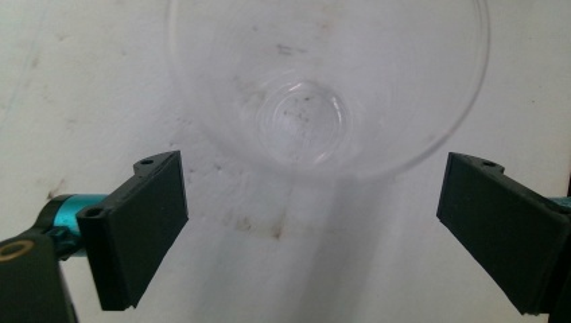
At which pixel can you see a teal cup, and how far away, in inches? I don't see a teal cup.
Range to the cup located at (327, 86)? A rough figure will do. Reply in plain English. The camera sees the cup located at (327, 86) at a depth of 6 inches.
